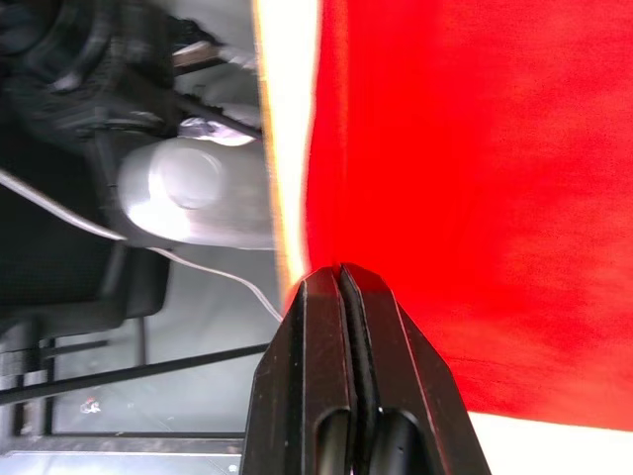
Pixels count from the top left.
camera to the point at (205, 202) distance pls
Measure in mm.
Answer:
319 millimeters
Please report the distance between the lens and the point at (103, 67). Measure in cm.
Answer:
28.5 centimeters
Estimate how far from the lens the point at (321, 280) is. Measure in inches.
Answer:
3.2 inches
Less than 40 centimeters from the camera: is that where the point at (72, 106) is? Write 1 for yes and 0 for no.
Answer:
1
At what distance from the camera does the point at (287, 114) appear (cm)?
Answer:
16.3 centimeters
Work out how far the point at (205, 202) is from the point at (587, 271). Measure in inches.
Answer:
10.8 inches
